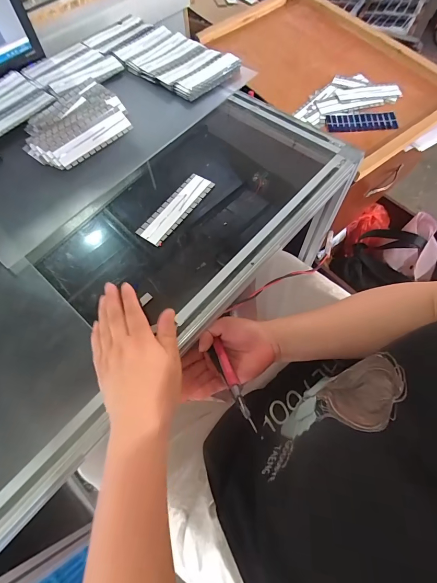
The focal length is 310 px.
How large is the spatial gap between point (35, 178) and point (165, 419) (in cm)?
39.7

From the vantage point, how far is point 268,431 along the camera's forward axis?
0.377 m

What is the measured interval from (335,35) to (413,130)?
0.323 m

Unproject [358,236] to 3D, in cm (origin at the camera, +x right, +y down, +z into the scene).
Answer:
(43.4, -17.4, 96.6)

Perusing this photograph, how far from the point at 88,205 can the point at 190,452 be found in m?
0.373

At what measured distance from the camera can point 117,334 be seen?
0.981 ft

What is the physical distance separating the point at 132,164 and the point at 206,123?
14.1cm

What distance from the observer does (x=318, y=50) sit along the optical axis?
63.3 cm

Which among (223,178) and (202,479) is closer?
(202,479)

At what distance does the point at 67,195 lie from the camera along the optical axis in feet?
1.388

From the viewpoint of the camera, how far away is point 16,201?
421mm

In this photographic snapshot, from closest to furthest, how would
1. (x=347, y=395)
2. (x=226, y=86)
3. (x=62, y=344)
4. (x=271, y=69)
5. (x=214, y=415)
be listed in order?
(x=347, y=395), (x=62, y=344), (x=214, y=415), (x=226, y=86), (x=271, y=69)

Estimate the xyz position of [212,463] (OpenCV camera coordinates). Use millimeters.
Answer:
(-9, 218, 413)

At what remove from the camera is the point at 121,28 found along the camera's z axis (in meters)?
0.610

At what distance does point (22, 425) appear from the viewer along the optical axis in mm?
309

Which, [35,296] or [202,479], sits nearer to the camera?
[35,296]

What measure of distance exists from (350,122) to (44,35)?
628mm

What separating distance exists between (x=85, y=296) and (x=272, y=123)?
39.6 cm

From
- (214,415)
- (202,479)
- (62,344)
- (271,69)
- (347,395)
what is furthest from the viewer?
(271,69)

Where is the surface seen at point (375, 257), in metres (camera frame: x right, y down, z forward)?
(0.434, -0.097, 0.868)

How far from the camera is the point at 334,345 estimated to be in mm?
368

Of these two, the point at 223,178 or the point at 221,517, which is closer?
the point at 221,517

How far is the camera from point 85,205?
1.376ft
